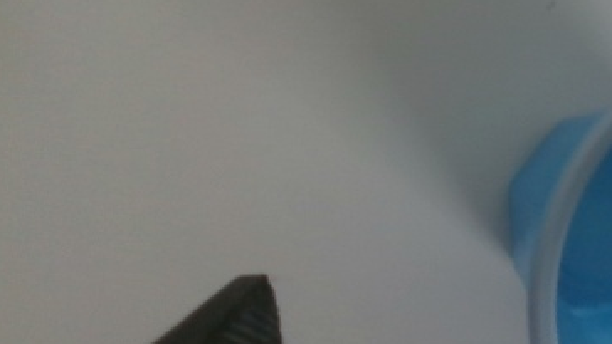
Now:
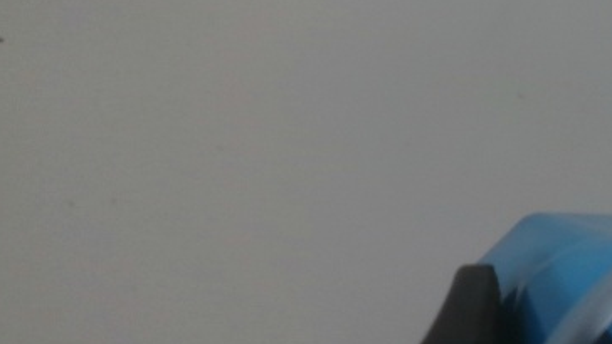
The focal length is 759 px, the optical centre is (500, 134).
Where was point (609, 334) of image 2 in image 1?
on the gripper
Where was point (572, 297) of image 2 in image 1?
on the gripper
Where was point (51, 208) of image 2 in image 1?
out of view
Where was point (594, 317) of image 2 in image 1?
on the gripper
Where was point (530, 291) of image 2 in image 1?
on the gripper
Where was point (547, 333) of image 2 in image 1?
on the gripper
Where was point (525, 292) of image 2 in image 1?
on the gripper
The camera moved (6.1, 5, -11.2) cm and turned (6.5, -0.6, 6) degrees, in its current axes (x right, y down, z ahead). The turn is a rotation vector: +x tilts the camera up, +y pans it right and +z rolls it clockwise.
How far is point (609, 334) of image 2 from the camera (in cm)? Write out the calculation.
Same point in image 1: it moves with the camera, so can't triangulate
Estimated depth ≈ 9.3 cm
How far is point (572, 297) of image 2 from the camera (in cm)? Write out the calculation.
Same point in image 1: it moves with the camera, so can't triangulate
Estimated depth ≈ 10.2 cm
